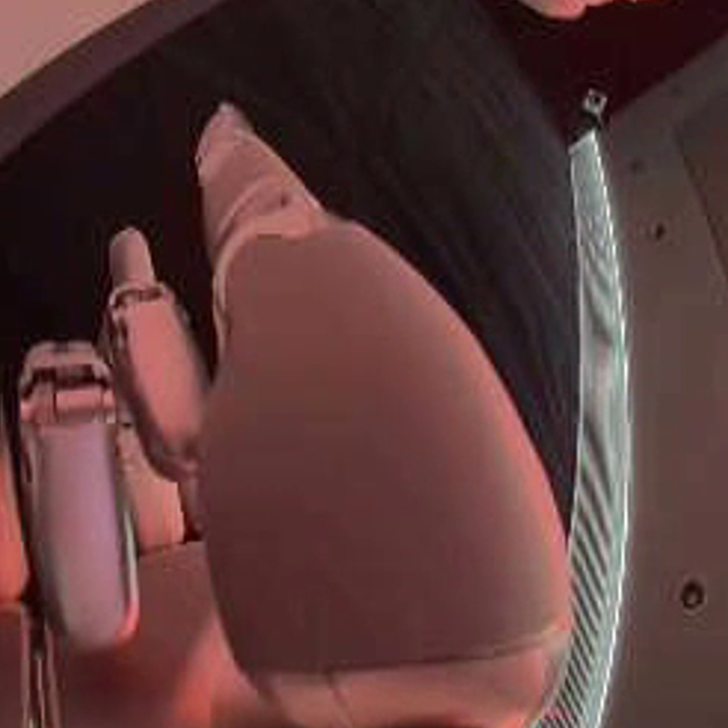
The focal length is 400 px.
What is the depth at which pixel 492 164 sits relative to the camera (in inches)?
58.92

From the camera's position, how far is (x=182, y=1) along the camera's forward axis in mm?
286

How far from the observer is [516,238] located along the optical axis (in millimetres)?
1523

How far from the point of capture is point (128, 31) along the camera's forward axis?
24.0 cm

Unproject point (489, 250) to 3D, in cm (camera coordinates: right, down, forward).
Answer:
(43.5, -29.4, 133.1)

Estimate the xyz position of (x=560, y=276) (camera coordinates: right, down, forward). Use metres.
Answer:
(0.961, -0.303, 1.844)

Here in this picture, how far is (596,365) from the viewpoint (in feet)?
6.10

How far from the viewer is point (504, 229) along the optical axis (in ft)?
4.75

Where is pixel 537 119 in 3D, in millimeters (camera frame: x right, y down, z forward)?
(1099, -1103, 2163)

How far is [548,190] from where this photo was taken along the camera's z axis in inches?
77.78

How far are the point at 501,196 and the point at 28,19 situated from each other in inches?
62.37

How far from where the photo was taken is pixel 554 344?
64.39 inches

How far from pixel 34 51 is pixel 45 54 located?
0.58 inches

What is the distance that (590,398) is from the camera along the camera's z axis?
179.7cm
